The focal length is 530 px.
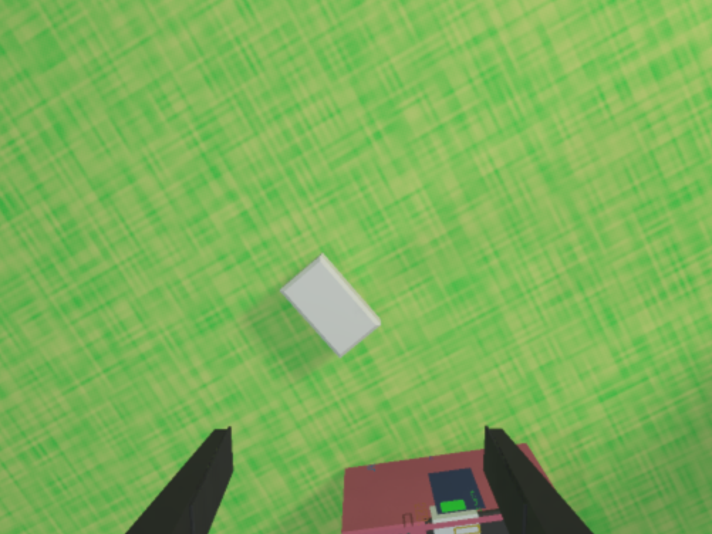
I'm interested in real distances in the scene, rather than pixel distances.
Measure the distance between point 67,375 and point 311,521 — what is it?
0.123 m

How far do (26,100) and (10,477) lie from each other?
161 mm

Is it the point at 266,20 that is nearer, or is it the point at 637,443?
the point at 266,20

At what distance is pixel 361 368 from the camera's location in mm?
222

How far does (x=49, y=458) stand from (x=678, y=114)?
296mm

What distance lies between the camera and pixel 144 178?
0.686ft

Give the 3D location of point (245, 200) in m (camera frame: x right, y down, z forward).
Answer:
(-0.044, -0.026, 0.210)

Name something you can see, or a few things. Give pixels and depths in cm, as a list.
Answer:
- block [330, 306]: 20.6 cm

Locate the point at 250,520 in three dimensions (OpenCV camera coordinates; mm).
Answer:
(-47, 113, 234)

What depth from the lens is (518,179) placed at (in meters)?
0.208

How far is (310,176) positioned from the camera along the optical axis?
0.684 ft

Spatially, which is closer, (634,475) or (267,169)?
(267,169)

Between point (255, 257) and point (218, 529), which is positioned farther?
point (218, 529)

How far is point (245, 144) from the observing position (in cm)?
20.7

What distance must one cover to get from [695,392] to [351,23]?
0.207m

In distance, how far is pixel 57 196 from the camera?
0.691ft

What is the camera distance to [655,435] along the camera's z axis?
0.226 m

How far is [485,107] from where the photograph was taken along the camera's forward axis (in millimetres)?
204
